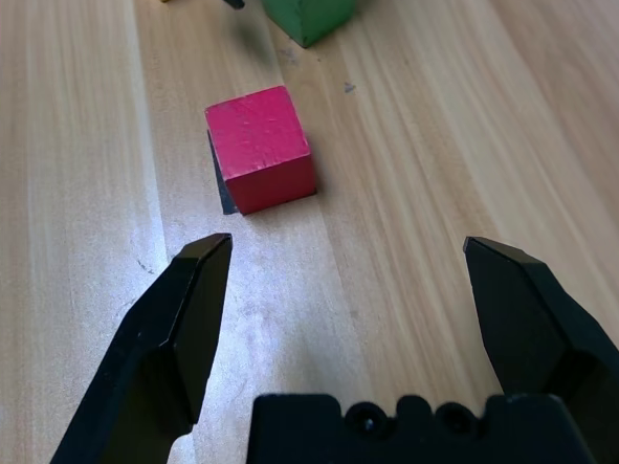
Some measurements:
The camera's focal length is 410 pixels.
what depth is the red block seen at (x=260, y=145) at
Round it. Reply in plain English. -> The camera is 7 inches from the red block seen at (x=260, y=145).
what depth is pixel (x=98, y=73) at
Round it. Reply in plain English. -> The camera is 10 inches from pixel (x=98, y=73).
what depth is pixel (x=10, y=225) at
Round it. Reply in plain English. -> The camera is 8 inches from pixel (x=10, y=225).
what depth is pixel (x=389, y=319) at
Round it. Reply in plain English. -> The camera is 7 inches from pixel (x=389, y=319).
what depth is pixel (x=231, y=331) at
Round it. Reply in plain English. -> The camera is 7 inches from pixel (x=231, y=331).
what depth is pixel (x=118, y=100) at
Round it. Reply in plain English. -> The camera is 9 inches from pixel (x=118, y=100).
